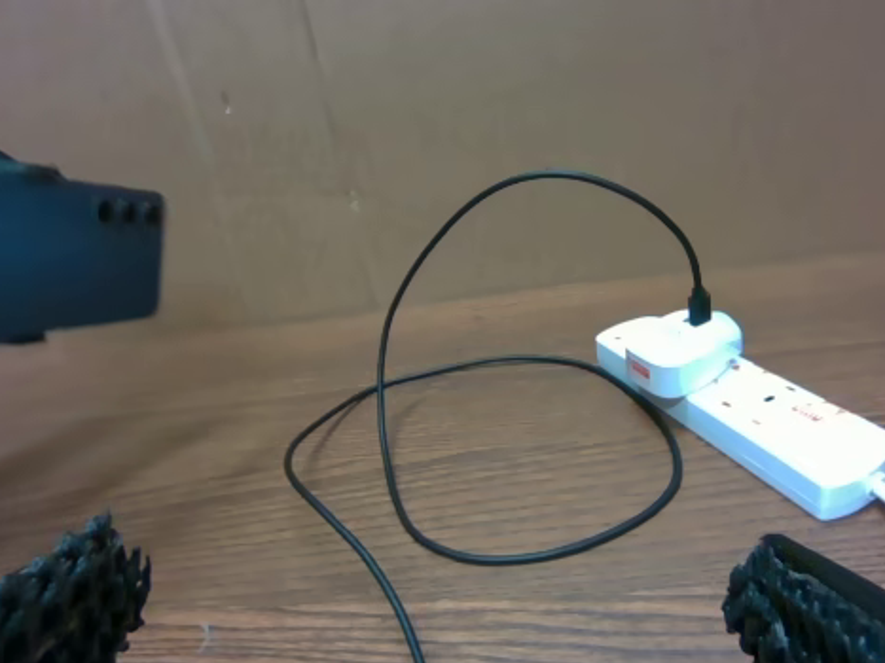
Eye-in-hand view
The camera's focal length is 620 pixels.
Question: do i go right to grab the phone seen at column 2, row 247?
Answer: Nope.

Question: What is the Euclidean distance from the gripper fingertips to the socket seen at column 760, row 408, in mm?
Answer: 313

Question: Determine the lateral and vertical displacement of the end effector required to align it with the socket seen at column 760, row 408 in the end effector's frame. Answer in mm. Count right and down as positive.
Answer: (176, 112)

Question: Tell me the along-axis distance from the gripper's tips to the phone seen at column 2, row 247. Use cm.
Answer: 19.5

